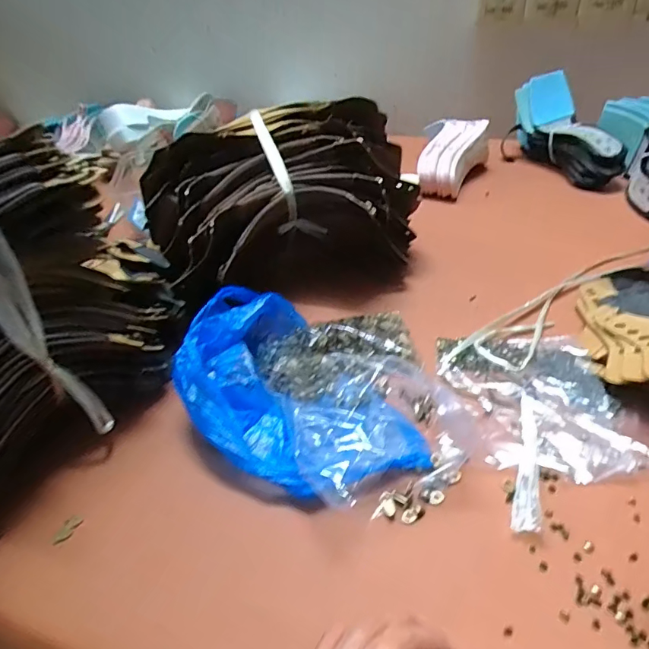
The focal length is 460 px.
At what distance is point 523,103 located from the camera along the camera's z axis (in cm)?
77.9

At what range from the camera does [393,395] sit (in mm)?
431

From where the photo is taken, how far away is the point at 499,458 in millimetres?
367

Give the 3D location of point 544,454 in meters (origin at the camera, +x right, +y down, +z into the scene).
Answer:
(0.175, 0.103, 0.362)

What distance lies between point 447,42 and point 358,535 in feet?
3.250

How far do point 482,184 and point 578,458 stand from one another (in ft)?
1.754

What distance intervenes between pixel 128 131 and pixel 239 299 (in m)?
0.734

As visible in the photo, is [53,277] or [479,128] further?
[479,128]

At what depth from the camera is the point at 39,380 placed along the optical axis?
37.3 centimetres

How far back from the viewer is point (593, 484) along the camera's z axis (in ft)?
1.138

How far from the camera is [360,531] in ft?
1.103

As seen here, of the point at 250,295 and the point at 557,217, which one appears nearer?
the point at 250,295

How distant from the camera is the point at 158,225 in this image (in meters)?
0.541

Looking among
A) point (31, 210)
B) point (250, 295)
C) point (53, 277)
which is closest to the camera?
point (31, 210)

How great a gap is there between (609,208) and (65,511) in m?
0.783

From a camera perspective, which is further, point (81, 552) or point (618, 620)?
point (81, 552)

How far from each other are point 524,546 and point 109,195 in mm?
789

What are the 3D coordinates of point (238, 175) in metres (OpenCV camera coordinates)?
(-0.102, -0.175, 0.539)

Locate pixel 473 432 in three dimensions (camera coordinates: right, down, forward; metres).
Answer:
(0.127, 0.092, 0.390)

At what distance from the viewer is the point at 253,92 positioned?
1207 millimetres

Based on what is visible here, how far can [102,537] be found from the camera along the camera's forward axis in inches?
14.59

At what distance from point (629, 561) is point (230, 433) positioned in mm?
299

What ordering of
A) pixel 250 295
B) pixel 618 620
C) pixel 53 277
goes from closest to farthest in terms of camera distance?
pixel 618 620 < pixel 53 277 < pixel 250 295
